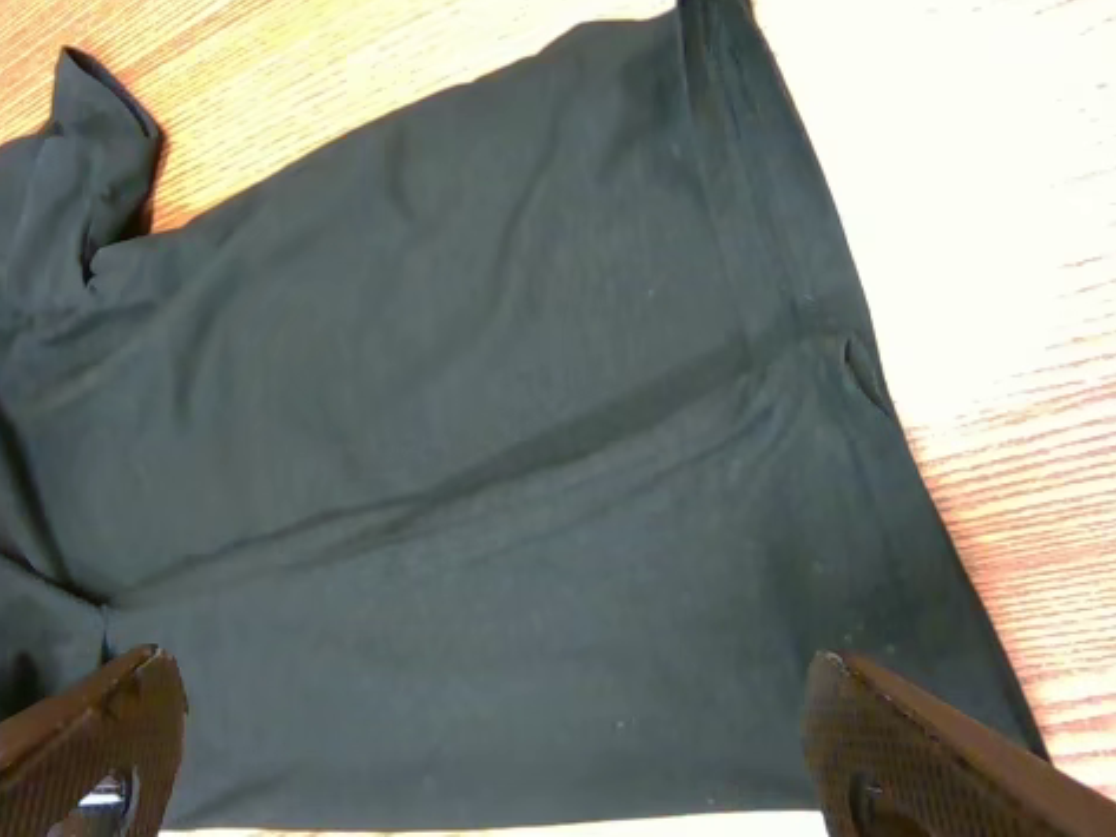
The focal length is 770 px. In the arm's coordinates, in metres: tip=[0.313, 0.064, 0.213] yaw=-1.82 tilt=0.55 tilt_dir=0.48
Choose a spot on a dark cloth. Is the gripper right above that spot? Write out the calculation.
Dark cloth: at (428, 439)
Where the gripper would land: (708, 482)
Offset right in the picture ≈ -0.125 m
Offset up in the picture ≈ 0.013 m
Picture right, in the arm's axes = (cos(yaw), sin(yaw)) = (cos(-1.82), sin(-1.82)) = (-0.247, -0.969)
Picture up, in the arm's axes = (-sin(yaw), cos(yaw)) = (0.969, -0.247)
Move = offset right × picture right + offset up × picture up = -0.125 × (-0.247, -0.969) + 0.013 × (0.969, -0.247) = (0.043, 0.118) m
Goal = tip + move = (0.313, 0.064) + (0.043, 0.118) = (0.356, 0.182) m
Distance to move = √(0.043² + 0.118²) = 0.126 m
Lined up (within 0.02 m)? 0.126 ≥ 0.02, so no
